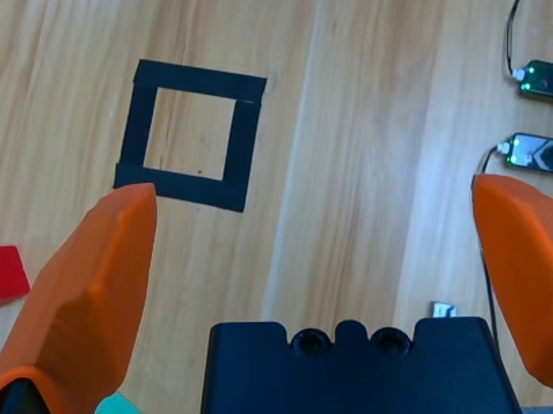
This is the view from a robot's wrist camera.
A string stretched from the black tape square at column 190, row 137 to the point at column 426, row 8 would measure 19.9 cm.
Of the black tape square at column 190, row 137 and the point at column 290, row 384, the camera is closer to the point at column 290, row 384.
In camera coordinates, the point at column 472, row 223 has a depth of 37.0 cm.
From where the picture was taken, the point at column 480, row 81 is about 37.2 cm away.
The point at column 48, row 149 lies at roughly 41.7 cm from the camera.
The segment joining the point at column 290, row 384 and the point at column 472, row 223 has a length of 32.7 cm.
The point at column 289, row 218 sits 38.9 cm from the camera.
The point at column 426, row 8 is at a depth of 37.9 cm.
